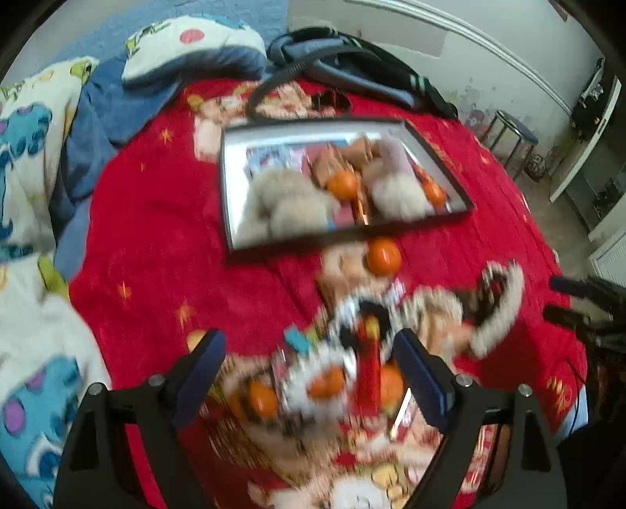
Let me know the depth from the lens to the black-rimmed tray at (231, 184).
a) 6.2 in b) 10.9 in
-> b) 10.9 in
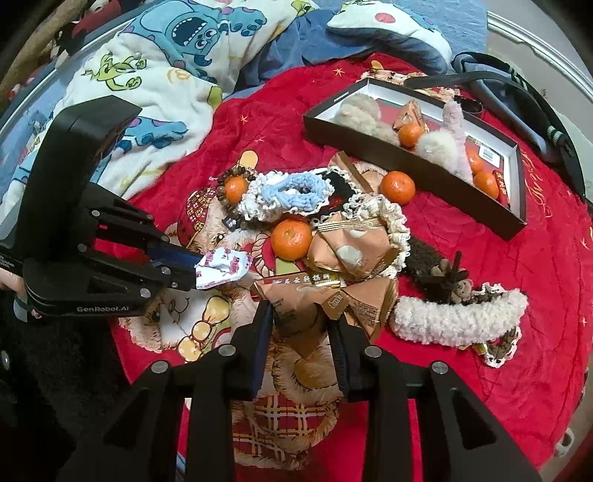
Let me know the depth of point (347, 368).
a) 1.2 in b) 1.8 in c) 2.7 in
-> c) 2.7 in
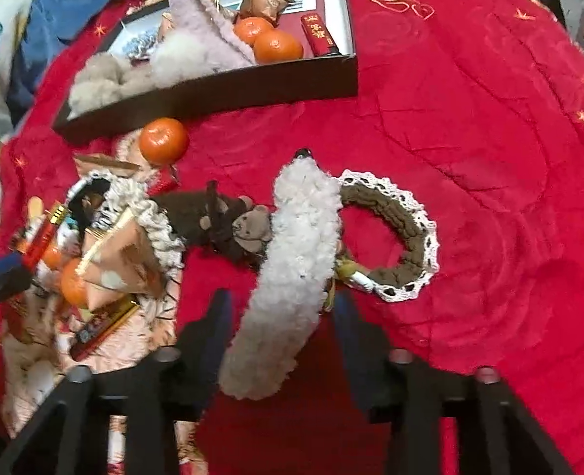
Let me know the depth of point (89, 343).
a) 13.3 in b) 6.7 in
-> b) 6.7 in
